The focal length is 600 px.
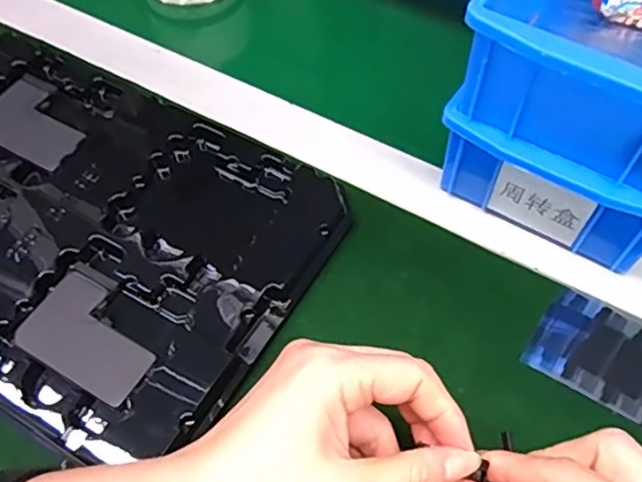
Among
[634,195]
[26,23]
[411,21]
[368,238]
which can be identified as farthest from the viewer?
[411,21]

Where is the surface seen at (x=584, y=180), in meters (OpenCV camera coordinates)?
(0.133, -0.028, 0.310)

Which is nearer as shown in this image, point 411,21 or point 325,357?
point 325,357

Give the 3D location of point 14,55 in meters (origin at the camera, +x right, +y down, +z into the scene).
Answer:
(-0.216, -0.127, 0.441)

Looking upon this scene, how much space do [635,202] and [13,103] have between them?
1.272 feet

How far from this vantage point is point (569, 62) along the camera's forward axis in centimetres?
26.4

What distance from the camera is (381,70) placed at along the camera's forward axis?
672mm

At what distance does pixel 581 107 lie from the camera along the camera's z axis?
0.935 feet

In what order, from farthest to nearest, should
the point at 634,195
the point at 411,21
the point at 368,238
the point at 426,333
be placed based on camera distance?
the point at 411,21 → the point at 368,238 → the point at 426,333 → the point at 634,195

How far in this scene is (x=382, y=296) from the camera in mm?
346

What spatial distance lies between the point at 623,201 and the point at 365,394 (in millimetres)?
172

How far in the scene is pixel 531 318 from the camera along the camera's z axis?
0.335 m

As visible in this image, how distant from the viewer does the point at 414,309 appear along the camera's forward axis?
342 millimetres

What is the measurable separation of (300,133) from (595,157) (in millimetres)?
181

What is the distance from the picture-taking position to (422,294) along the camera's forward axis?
348 mm

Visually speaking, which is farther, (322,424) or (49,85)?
(49,85)

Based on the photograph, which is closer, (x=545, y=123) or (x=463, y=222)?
(x=545, y=123)

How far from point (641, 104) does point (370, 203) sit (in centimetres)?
15.8

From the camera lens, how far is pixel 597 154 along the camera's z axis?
0.298 metres

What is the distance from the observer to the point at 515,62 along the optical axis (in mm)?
288

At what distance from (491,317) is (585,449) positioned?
0.119m

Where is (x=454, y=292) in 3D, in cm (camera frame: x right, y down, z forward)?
(7.8, 3.2, 34.7)

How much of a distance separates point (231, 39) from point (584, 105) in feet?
1.126
